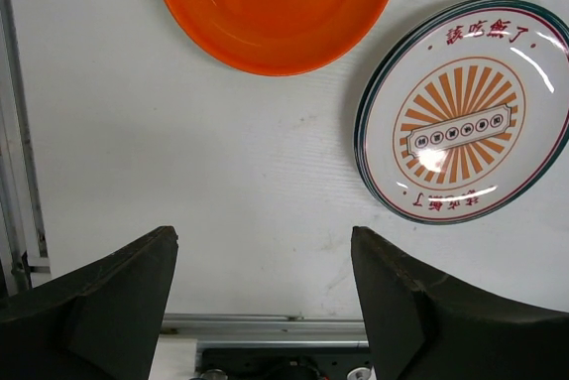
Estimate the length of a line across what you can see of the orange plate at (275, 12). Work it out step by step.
True size ≈ 13.1 cm
Opposite edges: (171, 11), (381, 11)
Apparent size = 381 − 171 = 210 px
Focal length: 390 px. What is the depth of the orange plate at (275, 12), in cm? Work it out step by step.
Depth = focal length × true size ÷ apparent size = 390 × 13.1 ÷ 210 = 24.3 cm
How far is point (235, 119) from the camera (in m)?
0.294
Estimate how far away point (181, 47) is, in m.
0.263
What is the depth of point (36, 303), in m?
0.077
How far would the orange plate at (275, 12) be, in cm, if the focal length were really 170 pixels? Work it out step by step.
Depth = focal length × true size ÷ apparent size = 170 × 13.1 ÷ 210 = 10.6 cm
